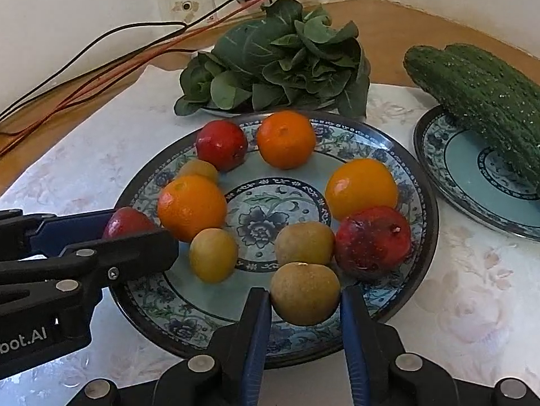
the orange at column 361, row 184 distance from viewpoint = 15.8 centimetres
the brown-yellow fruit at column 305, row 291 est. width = 2.4 centimetres
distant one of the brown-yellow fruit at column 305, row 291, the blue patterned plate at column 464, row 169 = The blue patterned plate
